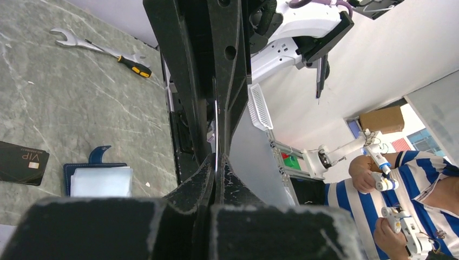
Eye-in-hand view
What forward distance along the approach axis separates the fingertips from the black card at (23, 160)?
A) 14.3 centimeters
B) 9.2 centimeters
B
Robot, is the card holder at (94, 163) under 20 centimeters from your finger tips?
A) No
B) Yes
A
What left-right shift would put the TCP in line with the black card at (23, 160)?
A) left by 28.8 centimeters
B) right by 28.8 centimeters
A
